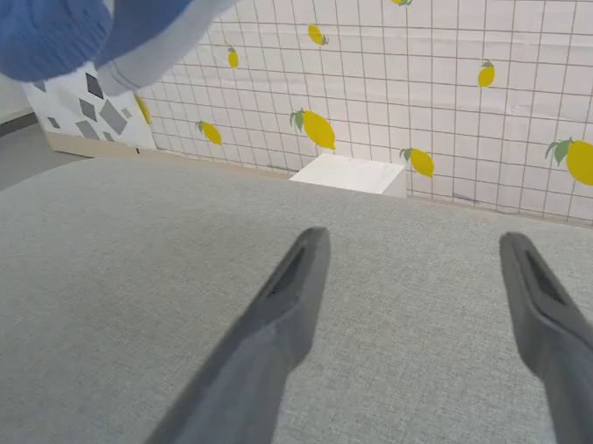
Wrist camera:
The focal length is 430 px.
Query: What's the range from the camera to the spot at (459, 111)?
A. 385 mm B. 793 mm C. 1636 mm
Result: B
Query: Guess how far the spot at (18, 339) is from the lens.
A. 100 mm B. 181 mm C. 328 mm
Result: C
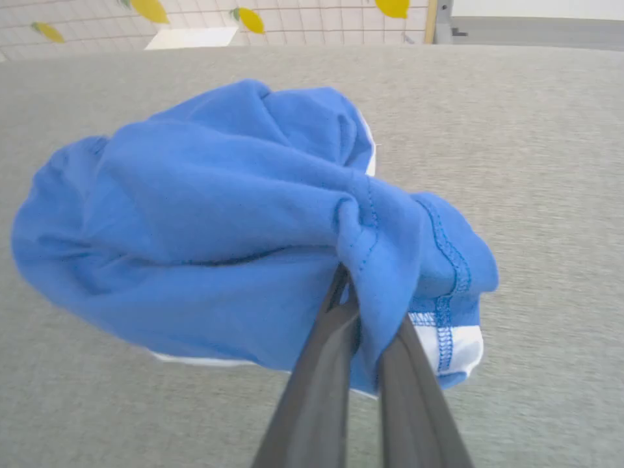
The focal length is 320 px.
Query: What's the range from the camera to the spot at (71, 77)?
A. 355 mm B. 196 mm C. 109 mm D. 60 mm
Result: A
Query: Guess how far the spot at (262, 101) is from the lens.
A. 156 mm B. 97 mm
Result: A
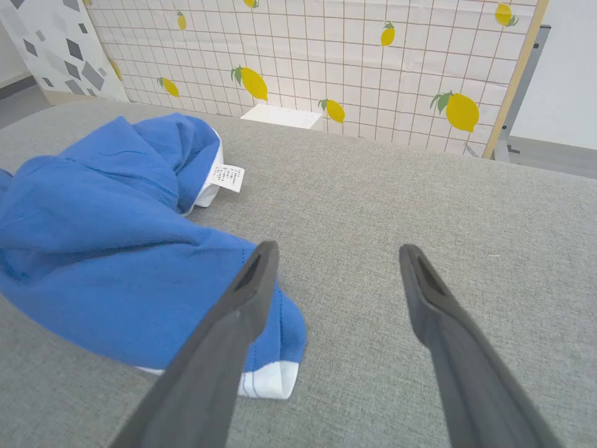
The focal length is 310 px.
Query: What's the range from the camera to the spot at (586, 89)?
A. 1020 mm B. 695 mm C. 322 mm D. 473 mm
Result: B
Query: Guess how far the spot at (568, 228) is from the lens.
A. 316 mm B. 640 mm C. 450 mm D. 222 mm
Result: D
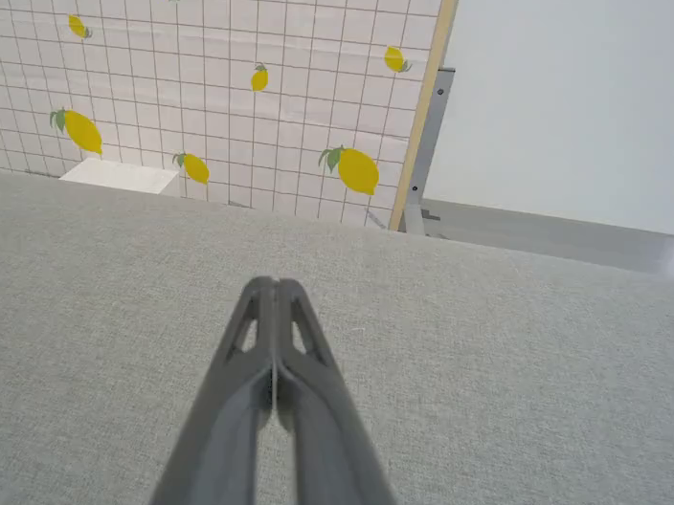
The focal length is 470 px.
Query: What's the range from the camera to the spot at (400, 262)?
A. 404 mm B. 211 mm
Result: A
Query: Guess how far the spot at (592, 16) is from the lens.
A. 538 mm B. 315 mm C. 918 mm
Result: C
